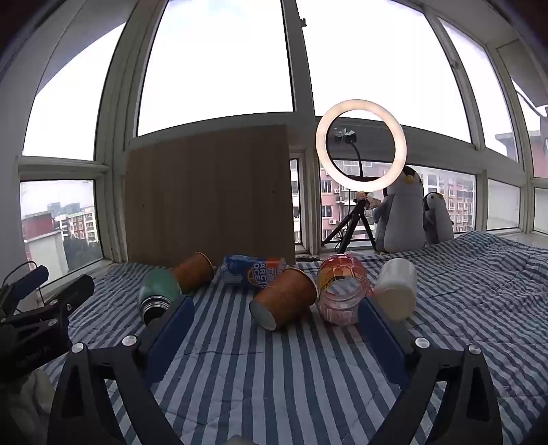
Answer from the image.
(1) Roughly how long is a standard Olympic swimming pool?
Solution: 50 metres
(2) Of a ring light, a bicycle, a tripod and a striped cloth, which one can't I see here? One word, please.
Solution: Bicycle
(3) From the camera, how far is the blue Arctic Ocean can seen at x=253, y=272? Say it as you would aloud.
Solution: thirty-nine centimetres
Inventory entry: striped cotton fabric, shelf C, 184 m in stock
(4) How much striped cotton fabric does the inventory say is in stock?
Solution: 184 m
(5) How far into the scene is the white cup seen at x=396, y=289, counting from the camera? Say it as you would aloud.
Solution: twenty-five centimetres
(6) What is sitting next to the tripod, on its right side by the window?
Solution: Penguin plush toys
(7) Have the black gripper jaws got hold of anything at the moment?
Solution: No, they're empty
